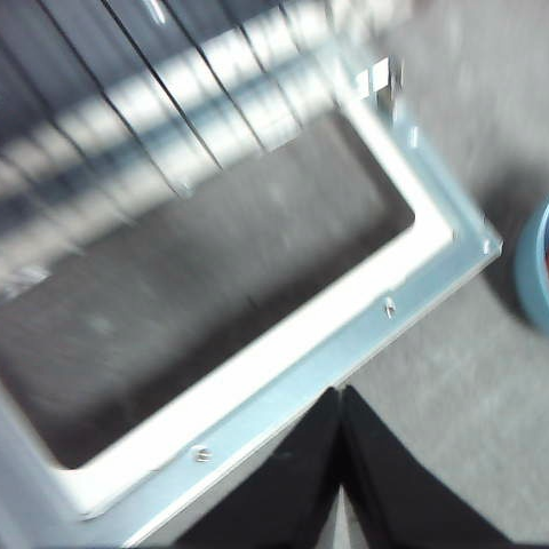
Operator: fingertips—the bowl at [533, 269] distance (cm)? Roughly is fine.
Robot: 23 cm.
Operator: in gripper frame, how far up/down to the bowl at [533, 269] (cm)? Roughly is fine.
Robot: Down: 4 cm.
